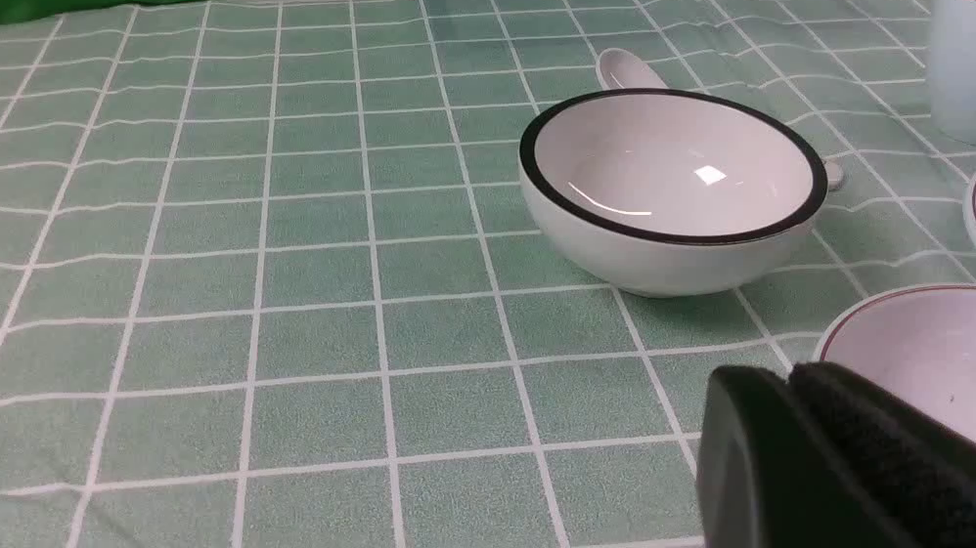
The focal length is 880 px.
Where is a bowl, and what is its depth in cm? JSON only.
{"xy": [671, 180], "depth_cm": 37.4}
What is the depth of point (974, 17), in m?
0.409
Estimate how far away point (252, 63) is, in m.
0.526
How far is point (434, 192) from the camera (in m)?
0.415
